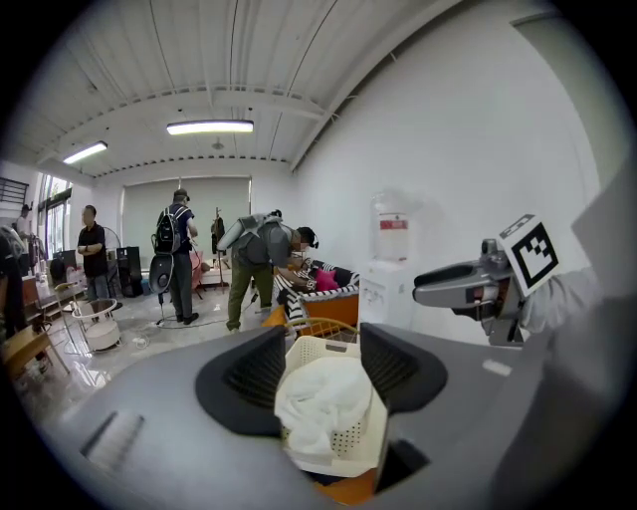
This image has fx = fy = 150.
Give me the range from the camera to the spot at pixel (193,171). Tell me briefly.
Somewhere near 2.43 metres.
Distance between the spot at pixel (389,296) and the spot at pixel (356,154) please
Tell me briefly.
About 1.43 metres, straight-line.
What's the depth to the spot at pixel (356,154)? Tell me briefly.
It's roughly 1.40 metres from the lens.
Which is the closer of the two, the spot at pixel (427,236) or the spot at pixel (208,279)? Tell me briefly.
the spot at pixel (427,236)
